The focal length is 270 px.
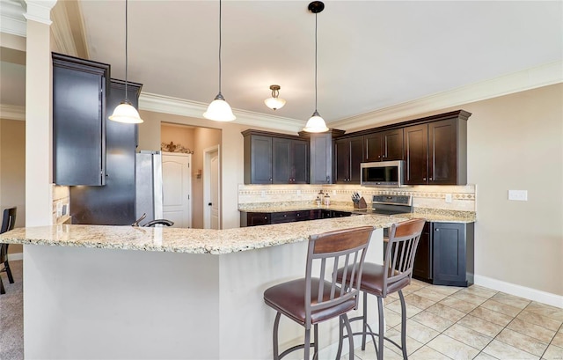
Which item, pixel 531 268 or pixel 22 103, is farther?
pixel 22 103

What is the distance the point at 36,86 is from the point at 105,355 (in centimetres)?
195

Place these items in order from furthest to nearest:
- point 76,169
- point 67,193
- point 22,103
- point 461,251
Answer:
point 22,103 > point 461,251 > point 67,193 > point 76,169

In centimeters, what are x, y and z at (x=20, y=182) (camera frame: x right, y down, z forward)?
(-456, 5, 469)

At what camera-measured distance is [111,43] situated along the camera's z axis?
258cm

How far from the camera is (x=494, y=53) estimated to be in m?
2.79

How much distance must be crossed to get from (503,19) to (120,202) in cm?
406

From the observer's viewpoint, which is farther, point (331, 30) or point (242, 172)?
point (242, 172)

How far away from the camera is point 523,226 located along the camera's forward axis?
3.26 m

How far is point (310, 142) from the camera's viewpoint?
5648 mm

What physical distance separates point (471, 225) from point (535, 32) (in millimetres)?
2377

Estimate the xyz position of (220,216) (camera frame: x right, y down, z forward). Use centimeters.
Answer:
(-113, 69, 497)

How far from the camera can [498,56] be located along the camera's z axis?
9.40 ft

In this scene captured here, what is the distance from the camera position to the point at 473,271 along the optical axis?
12.2ft

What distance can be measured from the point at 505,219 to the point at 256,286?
348 centimetres

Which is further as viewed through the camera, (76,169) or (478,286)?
(478,286)

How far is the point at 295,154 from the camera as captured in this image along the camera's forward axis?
5523 mm

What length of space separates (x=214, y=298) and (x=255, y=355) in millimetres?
500

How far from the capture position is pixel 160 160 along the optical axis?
340 cm

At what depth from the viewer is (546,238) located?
3.09m

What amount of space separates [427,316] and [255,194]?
11.2 feet

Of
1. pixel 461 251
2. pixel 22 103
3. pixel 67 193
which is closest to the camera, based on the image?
pixel 67 193

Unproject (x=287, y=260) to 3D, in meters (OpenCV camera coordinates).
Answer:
(0.04, 0.55, 1.83)
